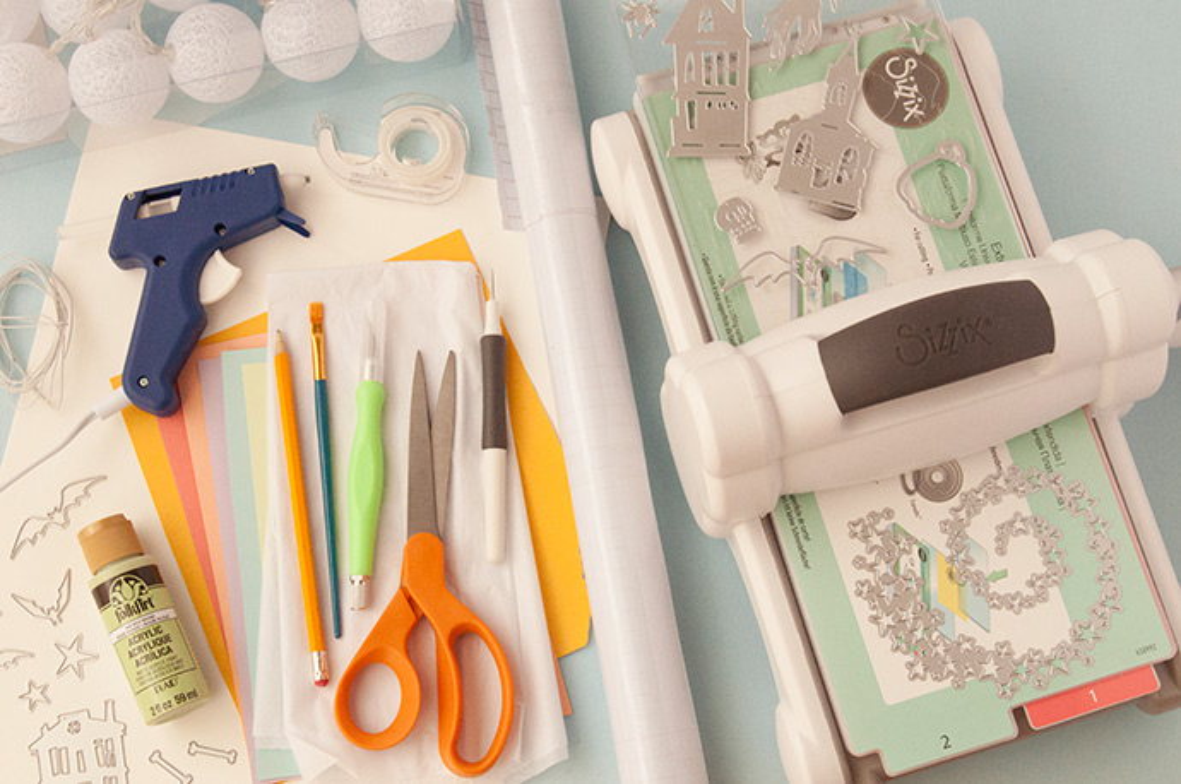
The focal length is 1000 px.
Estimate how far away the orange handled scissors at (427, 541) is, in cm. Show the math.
Edges: (422, 362), (336, 723)
Actual size across the line of sight ≈ 23.1 cm
Size in pixels = sqrt((422 - 336)^2 + (723 - 362)^2) = 371 px
Distance = focal length * actual size / size in pixels = 1000 * 23.1 / 371 = 62.3 cm
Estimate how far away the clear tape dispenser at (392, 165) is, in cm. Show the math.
Edges: (314, 147), (469, 147)
Actual size across the line of sight ≈ 11.5 cm
Size in pixels = 469 - 314 = 155 px
Distance = focal length * actual size / size in pixels = 1000 * 11.5 / 155 = 74.2 cm
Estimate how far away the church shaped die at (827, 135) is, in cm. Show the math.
Edges: (858, 36), (814, 211)
Actual size across the line of sight ≈ 11.3 cm
Size in pixels = sqrt((858 - 814)^2 + (211 - 36)^2) = 180 px
Distance = focal length * actual size / size in pixels = 1000 * 11.3 / 180 = 62.8 cm
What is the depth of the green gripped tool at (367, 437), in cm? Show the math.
Edges: (371, 302), (369, 607)
Actual size across the line of sight ≈ 19.8 cm
Size in pixels = sqrt((371 - 369)^2 + (607 - 302)^2) = 305 px
Distance = focal length * actual size / size in pixels = 1000 * 19.8 / 305 = 64.9 cm
